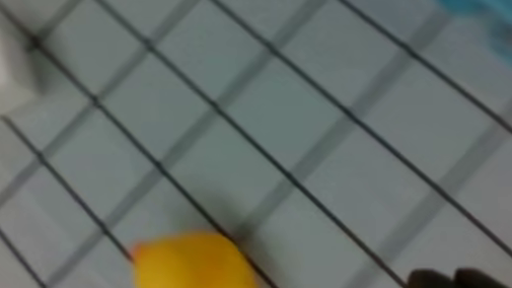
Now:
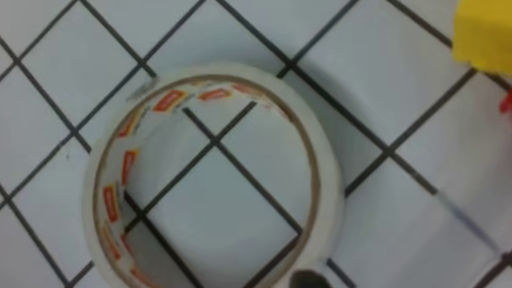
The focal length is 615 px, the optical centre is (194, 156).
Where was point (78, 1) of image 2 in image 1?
out of view
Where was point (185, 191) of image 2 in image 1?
out of view
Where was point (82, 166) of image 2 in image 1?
out of view
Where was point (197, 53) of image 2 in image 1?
out of view
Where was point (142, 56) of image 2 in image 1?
out of view
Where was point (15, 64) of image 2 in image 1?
out of view
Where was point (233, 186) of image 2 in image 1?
out of view
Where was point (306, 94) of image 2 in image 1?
out of view
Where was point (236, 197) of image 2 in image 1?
out of view
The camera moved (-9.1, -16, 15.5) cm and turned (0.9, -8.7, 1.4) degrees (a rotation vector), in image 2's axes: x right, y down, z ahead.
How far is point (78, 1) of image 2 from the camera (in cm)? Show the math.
In image 1: out of view, so can't triangulate
Depth ≈ 27.0 cm
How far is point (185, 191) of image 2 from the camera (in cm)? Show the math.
In image 1: out of view, so can't triangulate
Depth ≈ 23.0 cm
